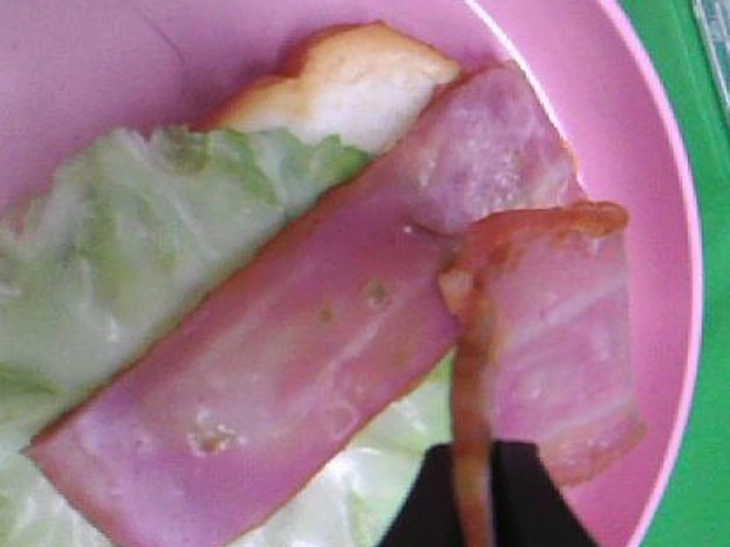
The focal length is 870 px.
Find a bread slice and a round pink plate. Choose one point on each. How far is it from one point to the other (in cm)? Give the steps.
Bread slice: at (359, 80), depth ≈ 17.8 cm
Round pink plate: at (81, 16), depth ≈ 16.7 cm
Difference across the image ≈ 5.2 cm
Depth difference = 17.8 - 16.7 = 1.1 cm
Distance = √(difference across the image² + depth difference²) = √(5.2² + 1.1²) = 5.3 cm
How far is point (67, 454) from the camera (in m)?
0.15
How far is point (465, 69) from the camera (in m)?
0.19
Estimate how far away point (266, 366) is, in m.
0.17
